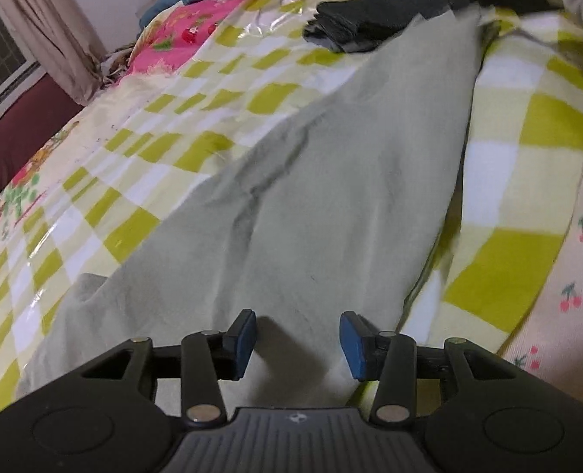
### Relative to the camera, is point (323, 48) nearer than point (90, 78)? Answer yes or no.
Yes

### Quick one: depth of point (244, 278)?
0.175 m

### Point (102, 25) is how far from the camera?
1.581 m

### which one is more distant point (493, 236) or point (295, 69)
Point (295, 69)

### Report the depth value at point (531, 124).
0.155 m

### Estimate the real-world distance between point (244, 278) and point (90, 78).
2.134 m

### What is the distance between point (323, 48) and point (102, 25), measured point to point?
2.160 m

